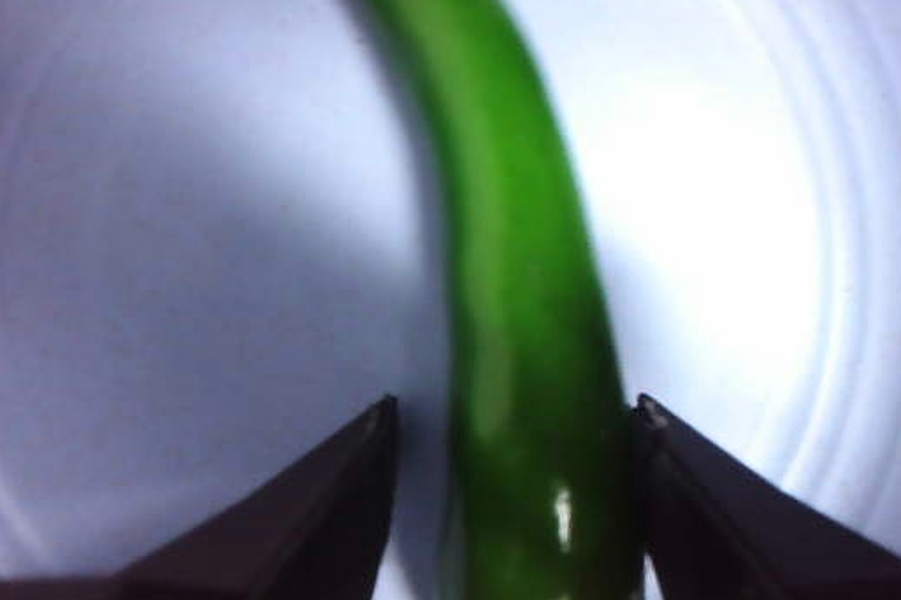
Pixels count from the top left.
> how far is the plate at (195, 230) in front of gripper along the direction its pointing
25 millimetres
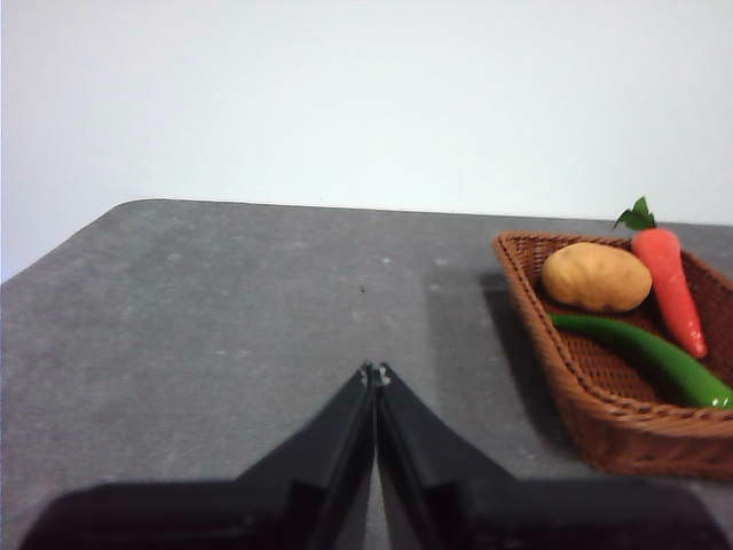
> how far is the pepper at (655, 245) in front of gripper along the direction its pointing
353 millimetres
